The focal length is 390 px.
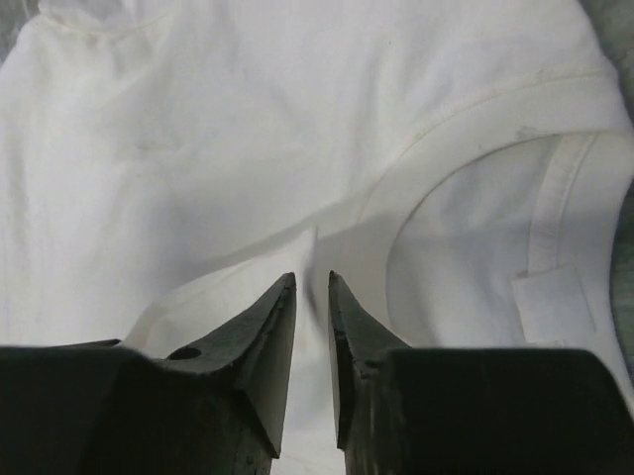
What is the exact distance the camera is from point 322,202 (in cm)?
20.9

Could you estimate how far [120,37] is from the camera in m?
0.252

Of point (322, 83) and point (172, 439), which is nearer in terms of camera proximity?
point (172, 439)

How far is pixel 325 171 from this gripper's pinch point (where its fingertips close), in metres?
0.076

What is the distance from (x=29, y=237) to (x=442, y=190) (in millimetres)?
389

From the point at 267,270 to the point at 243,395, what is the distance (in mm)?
178

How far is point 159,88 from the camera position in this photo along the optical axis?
0.245 m

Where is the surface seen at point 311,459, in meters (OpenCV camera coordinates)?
(-0.009, 0.149, 0.257)

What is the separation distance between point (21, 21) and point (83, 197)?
14.1 cm

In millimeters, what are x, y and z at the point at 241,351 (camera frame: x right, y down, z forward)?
(-16, 23, 76)

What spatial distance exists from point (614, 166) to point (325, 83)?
5.09 inches

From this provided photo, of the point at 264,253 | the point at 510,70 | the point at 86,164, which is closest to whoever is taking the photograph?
the point at 510,70

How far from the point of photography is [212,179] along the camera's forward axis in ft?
0.795

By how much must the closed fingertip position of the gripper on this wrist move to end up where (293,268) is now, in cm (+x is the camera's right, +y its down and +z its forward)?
(-1.3, 0.1, 7.7)

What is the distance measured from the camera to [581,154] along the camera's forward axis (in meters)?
0.151

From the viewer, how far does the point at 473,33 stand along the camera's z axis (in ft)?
0.519

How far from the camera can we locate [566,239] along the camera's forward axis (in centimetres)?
15.9

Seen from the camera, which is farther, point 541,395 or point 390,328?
point 390,328

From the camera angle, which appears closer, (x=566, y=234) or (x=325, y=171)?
(x=566, y=234)

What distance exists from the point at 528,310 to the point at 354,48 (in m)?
0.144

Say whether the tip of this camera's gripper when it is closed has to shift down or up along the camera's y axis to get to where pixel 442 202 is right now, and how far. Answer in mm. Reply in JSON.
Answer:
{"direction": "up", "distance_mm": 34}

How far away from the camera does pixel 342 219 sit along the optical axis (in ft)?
0.676

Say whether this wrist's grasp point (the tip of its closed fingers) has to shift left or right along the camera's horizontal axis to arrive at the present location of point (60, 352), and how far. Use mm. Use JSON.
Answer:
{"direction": "left", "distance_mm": 18}

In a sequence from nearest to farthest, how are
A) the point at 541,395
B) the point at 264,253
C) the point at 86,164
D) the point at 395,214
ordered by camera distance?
1. the point at 541,395
2. the point at 395,214
3. the point at 264,253
4. the point at 86,164

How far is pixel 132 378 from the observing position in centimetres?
3.3

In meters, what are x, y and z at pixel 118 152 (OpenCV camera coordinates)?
(-0.149, -0.060, 0.278)

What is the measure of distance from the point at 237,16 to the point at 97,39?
0.122 metres
